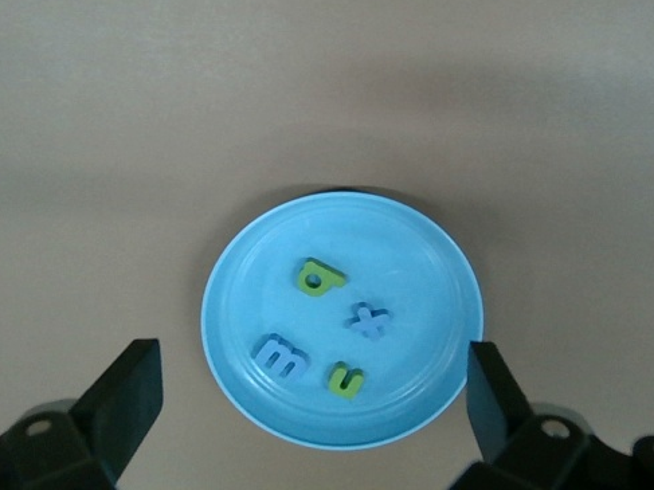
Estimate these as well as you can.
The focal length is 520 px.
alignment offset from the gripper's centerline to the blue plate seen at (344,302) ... right by 0.3 inches, down by 2.1 inches
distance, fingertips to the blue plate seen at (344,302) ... 8.9 inches
